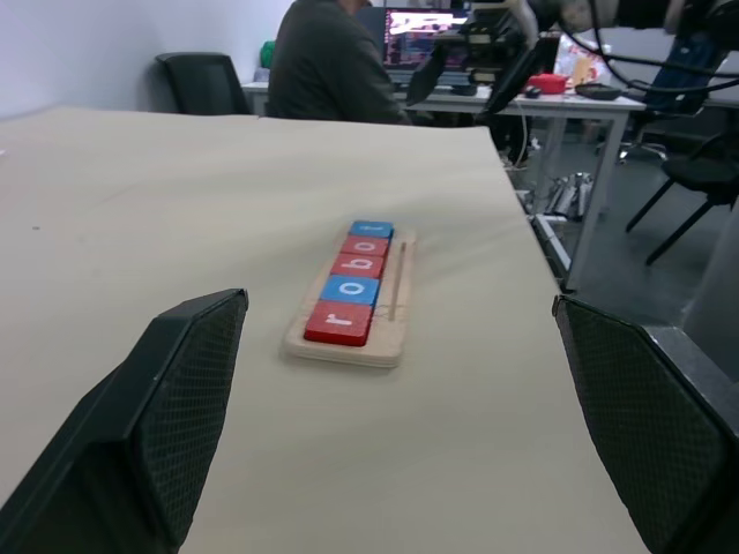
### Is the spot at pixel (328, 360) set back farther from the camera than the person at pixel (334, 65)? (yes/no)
no

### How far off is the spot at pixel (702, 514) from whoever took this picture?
6 centimetres

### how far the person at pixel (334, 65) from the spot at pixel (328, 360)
83 centimetres

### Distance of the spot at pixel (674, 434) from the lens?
6 centimetres

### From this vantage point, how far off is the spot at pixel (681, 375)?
7 centimetres

